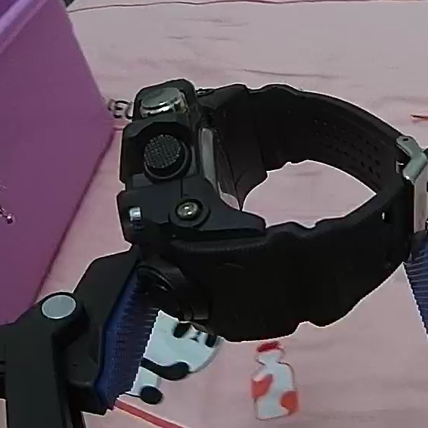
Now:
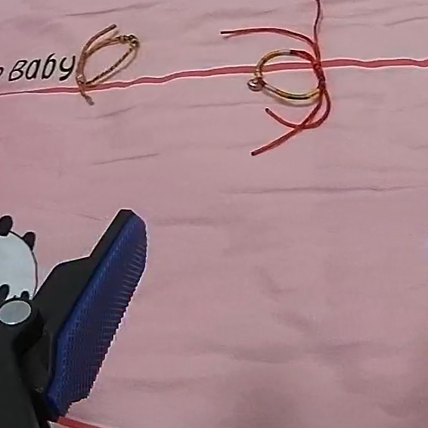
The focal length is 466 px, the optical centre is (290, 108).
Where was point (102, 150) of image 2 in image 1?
[296, 206]
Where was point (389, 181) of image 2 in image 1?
out of view
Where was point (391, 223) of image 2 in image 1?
out of view
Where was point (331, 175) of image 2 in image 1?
out of view
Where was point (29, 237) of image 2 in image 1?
hidden
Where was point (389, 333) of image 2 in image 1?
out of view
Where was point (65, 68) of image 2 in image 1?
hidden
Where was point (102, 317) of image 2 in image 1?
on the gripper
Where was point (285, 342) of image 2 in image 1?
out of view
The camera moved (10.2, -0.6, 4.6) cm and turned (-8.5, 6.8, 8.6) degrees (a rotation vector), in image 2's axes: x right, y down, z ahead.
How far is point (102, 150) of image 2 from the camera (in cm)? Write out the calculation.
In image 1: (296, 206)
Lens distortion: too large to triangulate
Estimated depth ≈ 30.8 cm
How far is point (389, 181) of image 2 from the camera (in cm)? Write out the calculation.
In image 1: out of view, so can't triangulate
Estimated depth ≈ 25.1 cm
